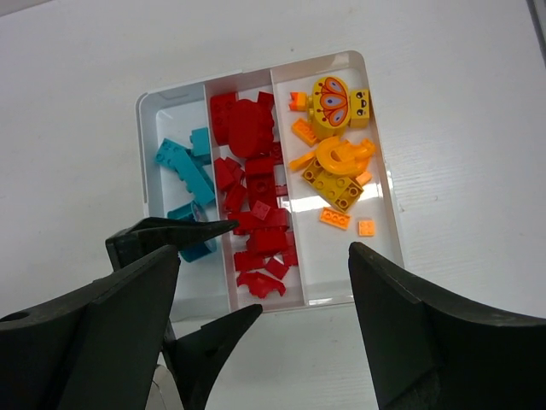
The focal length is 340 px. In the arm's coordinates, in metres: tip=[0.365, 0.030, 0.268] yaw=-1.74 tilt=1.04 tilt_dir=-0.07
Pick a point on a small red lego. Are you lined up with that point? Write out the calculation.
Small red lego: at (260, 284)
Spot straight below the gripper: (308, 257)
Offset right in the image ~ -0.051 m
Offset up in the image ~ -0.028 m
Image right, in the arm's axes = (cos(yaw), sin(yaw)) = (cos(-1.74), sin(-1.74)) = (-0.168, -0.986)
Image up, in the arm's axes = (-sin(yaw), cos(yaw)) = (0.986, -0.168)
Move = offset right * image right + offset up * image up = -0.051 * (-0.168, -0.986) + (-0.028) * (0.986, -0.168) = (-0.019, 0.055) m
Goal = tip + move = (0.365, 0.030) + (-0.019, 0.055) = (0.346, 0.085) m
Distance to move = sqrt((-0.019)**2 + 0.055**2) = 0.058 m
Lined up (within 0.02 m)? 0.058 >= 0.02, so no
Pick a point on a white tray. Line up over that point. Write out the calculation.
White tray: at (171, 111)
Spot straight below the gripper: (308, 257)
Offset right in the image ~ -0.166 m
Offset up in the image ~ 0.184 m
Image right, in the arm's axes = (cos(yaw), sin(yaw)) = (cos(-1.74), sin(-1.74)) = (-0.168, -0.986)
Image up, in the arm's axes = (-sin(yaw), cos(yaw)) = (0.986, -0.168)
Move = offset right * image right + offset up * image up = -0.166 * (-0.168, -0.986) + 0.184 * (0.986, -0.168) = (0.209, 0.133) m
Goal = tip + move = (0.365, 0.030) + (0.209, 0.133) = (0.574, 0.163) m
Distance to move = sqrt(0.209**2 + 0.133**2) = 0.248 m
Lined up to begin with (within 0.02 m)? 0.248 >= 0.02, so no
